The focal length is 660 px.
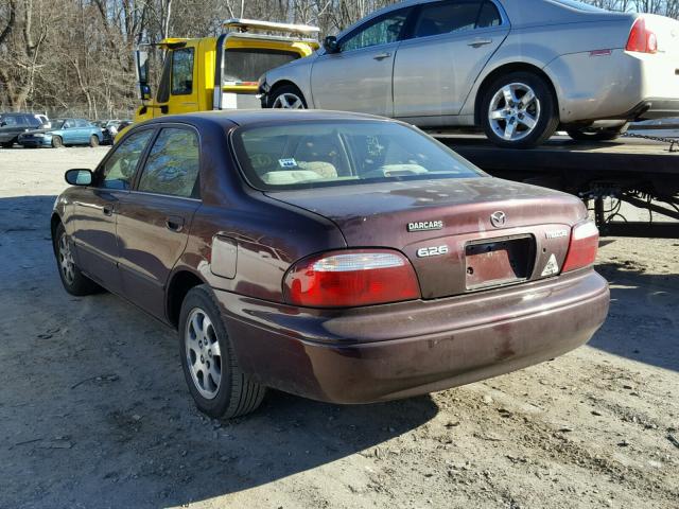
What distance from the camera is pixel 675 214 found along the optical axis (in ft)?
19.4

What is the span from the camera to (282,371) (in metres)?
2.93

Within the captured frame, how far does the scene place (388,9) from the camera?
281 inches

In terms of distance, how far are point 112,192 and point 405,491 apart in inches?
119

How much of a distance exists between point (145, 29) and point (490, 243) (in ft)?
188

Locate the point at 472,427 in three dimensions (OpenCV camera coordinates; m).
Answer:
(0.69, 0.90, 3.42)

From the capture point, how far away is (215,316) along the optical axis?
3.29 meters

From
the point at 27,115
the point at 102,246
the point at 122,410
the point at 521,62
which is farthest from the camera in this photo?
the point at 27,115

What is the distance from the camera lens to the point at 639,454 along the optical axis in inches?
123

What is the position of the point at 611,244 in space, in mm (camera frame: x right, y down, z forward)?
(3260, -121, 7867)

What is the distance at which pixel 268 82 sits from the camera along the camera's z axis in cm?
861

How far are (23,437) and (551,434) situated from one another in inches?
106

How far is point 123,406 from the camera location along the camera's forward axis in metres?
3.71

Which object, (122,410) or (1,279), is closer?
(122,410)

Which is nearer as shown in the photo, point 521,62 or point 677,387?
point 677,387

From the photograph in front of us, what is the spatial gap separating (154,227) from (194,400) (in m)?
1.06

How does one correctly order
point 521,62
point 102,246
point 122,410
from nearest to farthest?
point 122,410, point 102,246, point 521,62

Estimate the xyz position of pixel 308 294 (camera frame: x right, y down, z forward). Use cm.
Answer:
(-13, 17, 279)

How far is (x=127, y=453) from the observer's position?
10.5 feet

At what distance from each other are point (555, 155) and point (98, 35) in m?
55.3

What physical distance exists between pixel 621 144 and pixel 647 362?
8.96 ft

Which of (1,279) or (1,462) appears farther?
(1,279)

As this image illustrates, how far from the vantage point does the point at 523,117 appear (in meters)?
6.11
